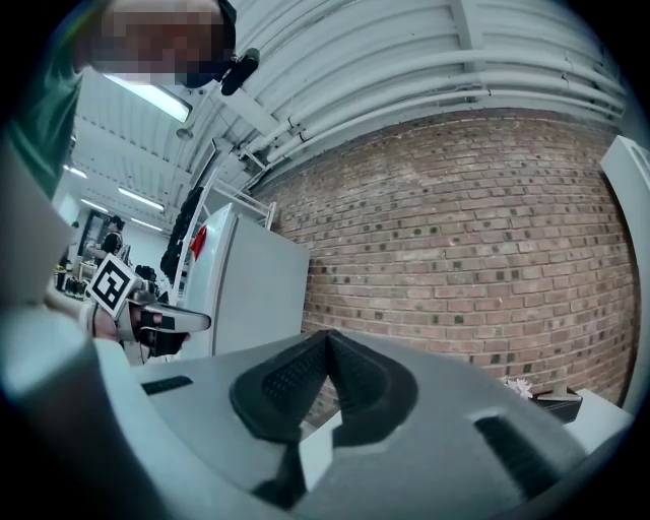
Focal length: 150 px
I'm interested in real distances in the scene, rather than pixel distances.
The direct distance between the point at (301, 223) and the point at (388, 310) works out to 0.89 m.
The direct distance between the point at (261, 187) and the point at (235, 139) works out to 0.75 m.
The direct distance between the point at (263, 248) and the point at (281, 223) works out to 0.74 m.
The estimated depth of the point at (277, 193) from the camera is 1.60 m.
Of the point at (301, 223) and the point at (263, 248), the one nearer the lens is the point at (263, 248).
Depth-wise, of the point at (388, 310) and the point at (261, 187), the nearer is the point at (388, 310).
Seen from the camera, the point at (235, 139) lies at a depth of 1.54 m.
